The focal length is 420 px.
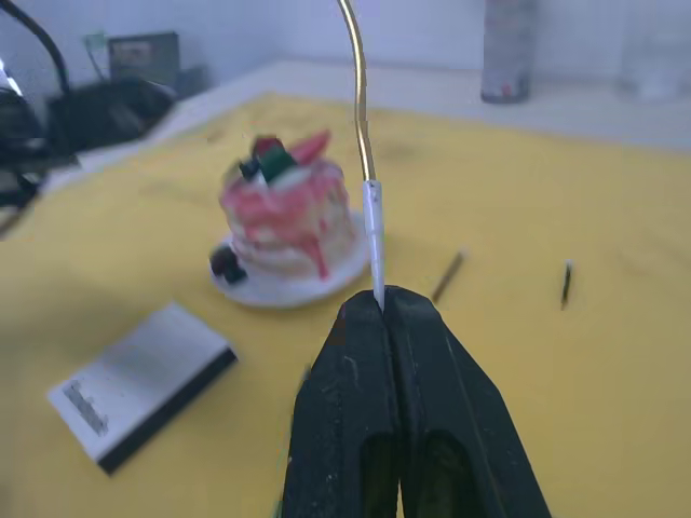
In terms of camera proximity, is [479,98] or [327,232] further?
[479,98]

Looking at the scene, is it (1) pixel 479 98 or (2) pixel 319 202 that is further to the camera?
(1) pixel 479 98

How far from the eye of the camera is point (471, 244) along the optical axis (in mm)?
288

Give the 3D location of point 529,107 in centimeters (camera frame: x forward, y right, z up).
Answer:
(48.4, 21.2, 17.0)

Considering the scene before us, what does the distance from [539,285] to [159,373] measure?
0.735 ft

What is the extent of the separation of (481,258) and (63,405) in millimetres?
259

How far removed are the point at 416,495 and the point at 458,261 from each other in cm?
22.6

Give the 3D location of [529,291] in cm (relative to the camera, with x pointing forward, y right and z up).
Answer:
(24.6, 10.7, -2.2)

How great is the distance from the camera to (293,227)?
25.7cm

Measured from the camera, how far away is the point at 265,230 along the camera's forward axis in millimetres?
257

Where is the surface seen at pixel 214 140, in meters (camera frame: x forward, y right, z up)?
(0.519, -0.165, 0.141)

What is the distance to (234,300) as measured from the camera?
0.918ft

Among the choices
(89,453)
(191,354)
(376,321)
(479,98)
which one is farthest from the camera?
(479,98)

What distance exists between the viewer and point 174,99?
181 mm

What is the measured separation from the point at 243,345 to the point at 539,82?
513mm

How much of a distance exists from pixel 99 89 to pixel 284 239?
123 millimetres

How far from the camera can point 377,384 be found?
6.3cm

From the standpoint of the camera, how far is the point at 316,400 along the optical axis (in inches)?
2.45

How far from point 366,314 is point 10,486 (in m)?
0.231

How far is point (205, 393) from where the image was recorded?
226 mm

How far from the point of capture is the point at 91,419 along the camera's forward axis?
213 mm

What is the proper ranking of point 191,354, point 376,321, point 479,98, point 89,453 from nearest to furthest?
point 376,321, point 89,453, point 191,354, point 479,98

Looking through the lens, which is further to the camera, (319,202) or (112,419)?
(319,202)
